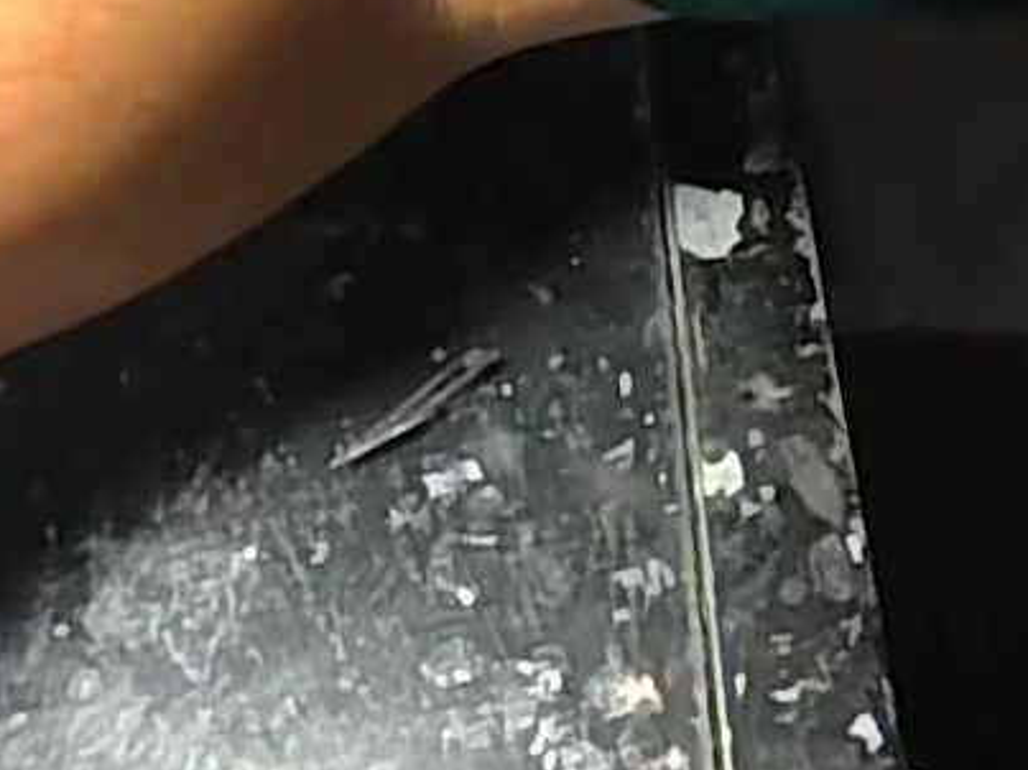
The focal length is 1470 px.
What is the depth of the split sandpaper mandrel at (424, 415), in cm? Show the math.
Endpoints: (342, 470), (493, 347)
Real size ~ 4.1 cm
Size in pixels = sqrt((493 - 342)**2 + (470 - 347)**2) = 195 px
Depth = focal length * real size / size in pixels = 1470 * 4.1 / 195 = 30.9 cm
